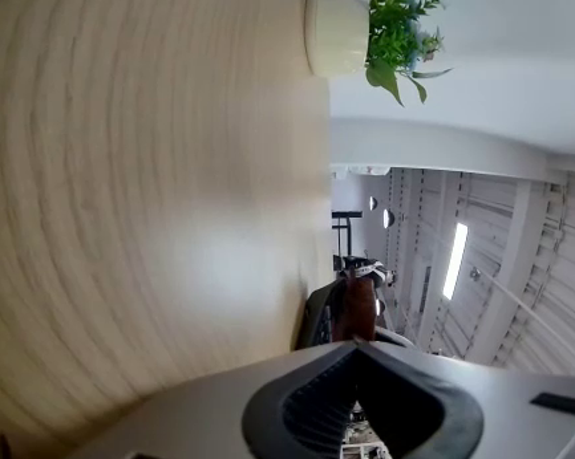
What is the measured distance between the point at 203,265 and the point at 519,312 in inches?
122.46

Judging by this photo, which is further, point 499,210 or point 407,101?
point 499,210

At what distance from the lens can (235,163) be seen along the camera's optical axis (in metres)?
0.096

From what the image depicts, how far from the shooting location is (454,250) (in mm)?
2089

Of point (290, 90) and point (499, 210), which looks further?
point (499, 210)

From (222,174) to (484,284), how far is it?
11.071 ft

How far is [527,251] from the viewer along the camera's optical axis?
1090 millimetres

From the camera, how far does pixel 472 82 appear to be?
1.202ft

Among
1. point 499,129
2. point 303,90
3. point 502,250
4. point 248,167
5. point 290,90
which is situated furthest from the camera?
point 502,250

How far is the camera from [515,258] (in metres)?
1.162

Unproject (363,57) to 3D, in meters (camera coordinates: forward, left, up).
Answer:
(0.212, -0.083, 0.235)

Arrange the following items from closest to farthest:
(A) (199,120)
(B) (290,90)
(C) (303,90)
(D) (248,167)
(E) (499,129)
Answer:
(A) (199,120), (D) (248,167), (B) (290,90), (C) (303,90), (E) (499,129)

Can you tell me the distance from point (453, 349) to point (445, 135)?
3.799m

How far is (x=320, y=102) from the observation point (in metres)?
0.387

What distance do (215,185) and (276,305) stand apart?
104 mm

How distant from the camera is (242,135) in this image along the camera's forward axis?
0.323 feet

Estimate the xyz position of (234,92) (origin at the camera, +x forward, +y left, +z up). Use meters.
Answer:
(0.085, 0.027, 0.061)

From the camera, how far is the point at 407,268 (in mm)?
4010

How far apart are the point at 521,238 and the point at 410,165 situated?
156.6 cm

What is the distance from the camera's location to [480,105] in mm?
491

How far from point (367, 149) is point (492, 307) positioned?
249.1 centimetres

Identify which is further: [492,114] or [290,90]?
[492,114]

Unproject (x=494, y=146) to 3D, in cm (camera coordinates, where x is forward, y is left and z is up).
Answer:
(83.6, -134.2, 62.4)
